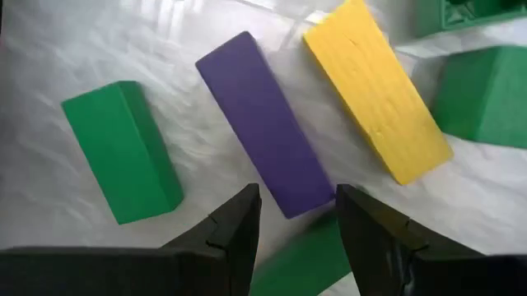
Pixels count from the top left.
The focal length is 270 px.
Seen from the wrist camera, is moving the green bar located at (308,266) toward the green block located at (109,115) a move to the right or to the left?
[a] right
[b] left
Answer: b
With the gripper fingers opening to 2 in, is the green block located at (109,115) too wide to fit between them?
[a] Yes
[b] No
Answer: b
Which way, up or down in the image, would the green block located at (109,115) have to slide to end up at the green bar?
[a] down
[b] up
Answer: a
